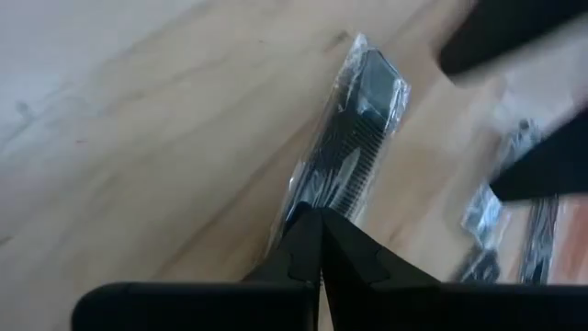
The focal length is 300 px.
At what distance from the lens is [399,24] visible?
0.14 metres

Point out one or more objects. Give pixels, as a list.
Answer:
- clear wrapper [354,138]

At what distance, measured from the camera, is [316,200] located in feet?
0.37

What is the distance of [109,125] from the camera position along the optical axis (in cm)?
8.0

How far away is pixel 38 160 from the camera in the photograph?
73mm

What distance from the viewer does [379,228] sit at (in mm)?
131

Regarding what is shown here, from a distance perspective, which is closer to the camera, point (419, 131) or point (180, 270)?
point (180, 270)

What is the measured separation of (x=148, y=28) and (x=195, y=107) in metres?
0.03

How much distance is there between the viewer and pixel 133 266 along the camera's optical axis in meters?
0.08

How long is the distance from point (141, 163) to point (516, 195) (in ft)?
0.40

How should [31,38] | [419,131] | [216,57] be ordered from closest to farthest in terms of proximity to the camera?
1. [31,38]
2. [216,57]
3. [419,131]

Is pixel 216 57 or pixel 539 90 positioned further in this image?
pixel 539 90

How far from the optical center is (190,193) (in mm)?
91

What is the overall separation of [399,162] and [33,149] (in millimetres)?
129

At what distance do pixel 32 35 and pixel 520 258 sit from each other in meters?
0.26

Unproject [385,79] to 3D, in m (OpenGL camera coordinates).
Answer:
(0.040, 0.039, -0.131)

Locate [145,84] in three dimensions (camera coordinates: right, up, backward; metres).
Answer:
(-0.043, 0.024, -0.085)

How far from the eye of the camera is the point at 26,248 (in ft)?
0.23
